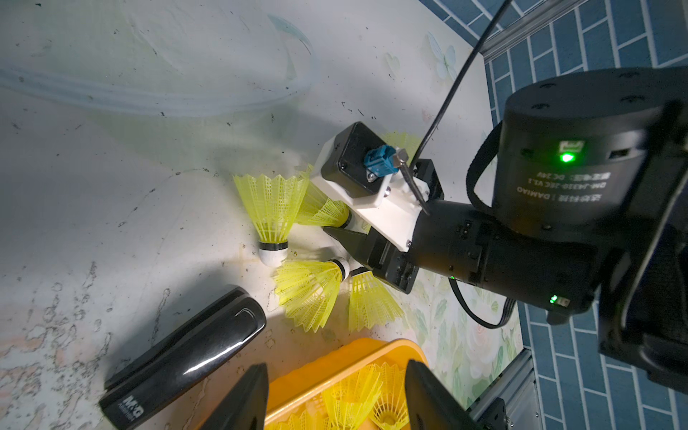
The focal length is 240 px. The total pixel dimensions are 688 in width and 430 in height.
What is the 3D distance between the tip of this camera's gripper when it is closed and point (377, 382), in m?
0.175

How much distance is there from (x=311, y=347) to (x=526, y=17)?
29.46 inches

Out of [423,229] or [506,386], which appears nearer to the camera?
[423,229]

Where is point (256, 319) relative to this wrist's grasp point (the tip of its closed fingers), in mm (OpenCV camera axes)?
(-59, 11, 83)

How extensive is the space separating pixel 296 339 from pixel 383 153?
198mm

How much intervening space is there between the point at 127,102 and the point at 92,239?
9.8 cm

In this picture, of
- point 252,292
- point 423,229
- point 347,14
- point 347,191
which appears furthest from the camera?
point 347,14

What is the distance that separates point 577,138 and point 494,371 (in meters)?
0.567

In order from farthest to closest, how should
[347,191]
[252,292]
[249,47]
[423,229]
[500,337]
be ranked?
[500,337], [249,47], [252,292], [423,229], [347,191]

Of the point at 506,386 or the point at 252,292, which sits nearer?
the point at 252,292

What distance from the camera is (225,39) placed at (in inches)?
9.10

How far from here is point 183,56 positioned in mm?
208

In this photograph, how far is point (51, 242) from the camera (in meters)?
0.153

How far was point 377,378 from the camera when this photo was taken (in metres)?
0.241

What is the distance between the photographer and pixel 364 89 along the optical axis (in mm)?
341

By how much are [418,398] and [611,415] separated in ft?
2.539

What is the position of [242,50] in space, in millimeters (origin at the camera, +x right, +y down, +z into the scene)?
(-94, -167, 239)

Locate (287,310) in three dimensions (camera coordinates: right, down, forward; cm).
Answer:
(-4.8, 7.4, 23.8)

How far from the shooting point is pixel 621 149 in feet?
0.266

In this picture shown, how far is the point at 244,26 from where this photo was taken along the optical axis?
0.799ft

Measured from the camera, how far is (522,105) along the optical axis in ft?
0.335

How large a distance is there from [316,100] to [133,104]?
0.578 feet

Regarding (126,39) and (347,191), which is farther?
(126,39)

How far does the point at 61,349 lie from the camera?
0.151 meters

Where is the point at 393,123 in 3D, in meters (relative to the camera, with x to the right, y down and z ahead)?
(0.088, -0.155, 0.373)

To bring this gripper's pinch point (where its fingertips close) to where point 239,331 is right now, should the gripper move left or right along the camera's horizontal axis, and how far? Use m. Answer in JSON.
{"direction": "left", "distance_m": 0.069}

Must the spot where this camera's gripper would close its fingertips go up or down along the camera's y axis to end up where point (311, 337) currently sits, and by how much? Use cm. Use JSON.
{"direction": "down", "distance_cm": 5.5}
